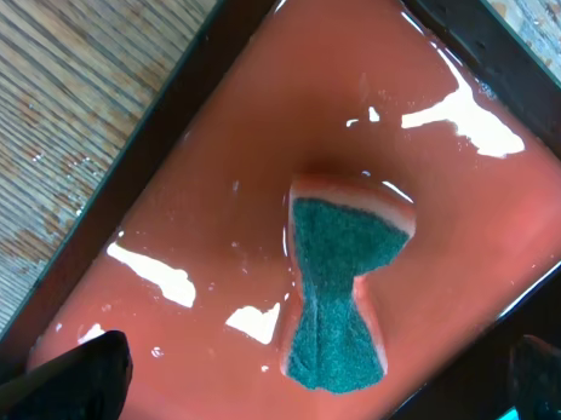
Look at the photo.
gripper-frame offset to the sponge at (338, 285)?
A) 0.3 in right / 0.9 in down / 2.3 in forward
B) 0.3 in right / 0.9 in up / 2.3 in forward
A)
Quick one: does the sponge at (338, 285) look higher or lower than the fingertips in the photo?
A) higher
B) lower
A)
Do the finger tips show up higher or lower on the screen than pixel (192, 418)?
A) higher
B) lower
A)
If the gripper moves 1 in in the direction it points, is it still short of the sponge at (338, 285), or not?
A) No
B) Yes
B)
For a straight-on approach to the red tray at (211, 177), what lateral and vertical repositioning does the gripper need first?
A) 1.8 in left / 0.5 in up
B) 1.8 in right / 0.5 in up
A)
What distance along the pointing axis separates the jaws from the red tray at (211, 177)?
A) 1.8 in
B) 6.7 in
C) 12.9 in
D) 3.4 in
D)
